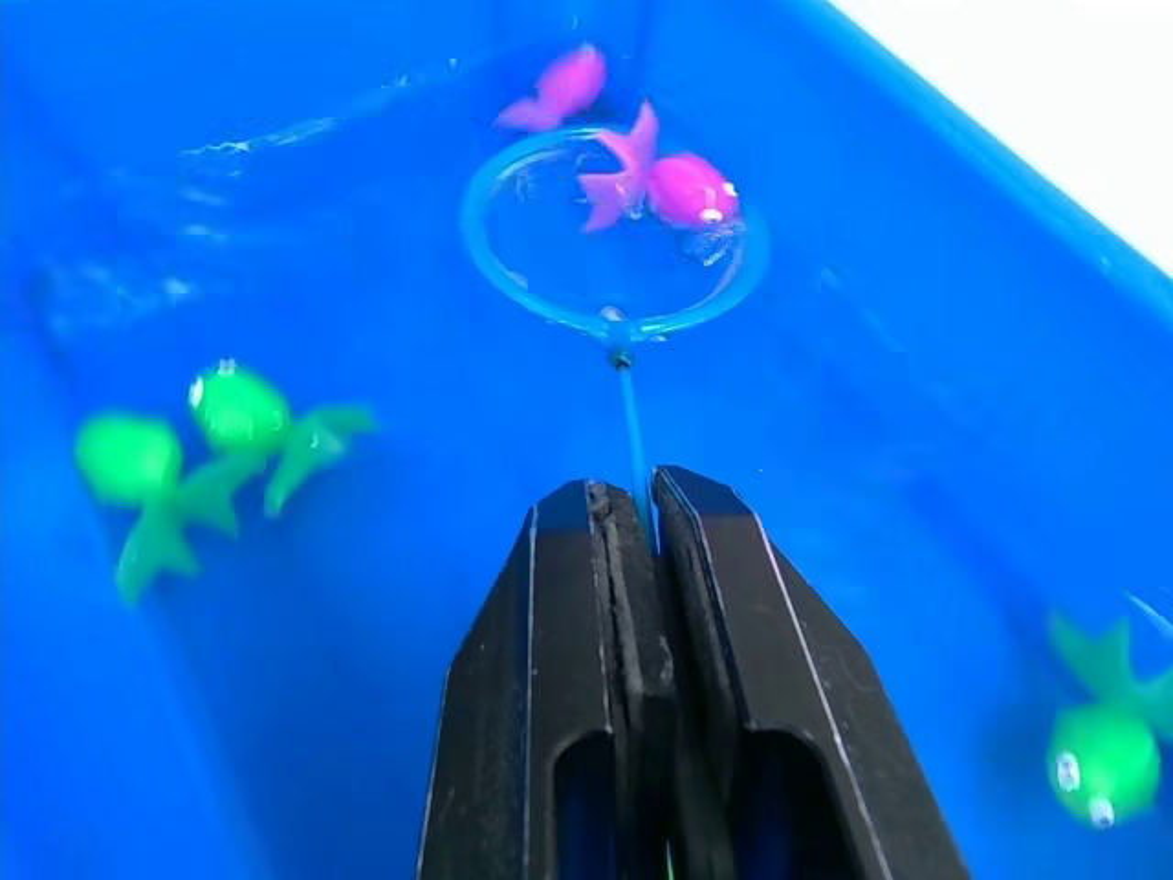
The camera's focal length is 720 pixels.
<question>Rejecting the object shown higher in the frame, which of the small pink fish at (572, 81) or the green fish at (242, 413) would be chosen?
(a) the green fish
(b) the small pink fish</question>
<answer>a</answer>
<question>An instruction says 'move ___ from the small pink fish at (572, 81) to reach the green fish at (242, 413)' in the camera's view. Which word would make it wrong, right or left?
(a) right
(b) left</question>
<answer>a</answer>
<question>If the small pink fish at (572, 81) is struck on the side facing toward the green fish at (242, 413), which way does it get knocked from the camera's view, left or right?
(a) right
(b) left</question>
<answer>a</answer>
<question>If you spun the picture half a turn, which of the green fish at (242, 413) or the small pink fish at (572, 81) would sit higher in the frame?
(a) the green fish
(b) the small pink fish</question>
<answer>a</answer>
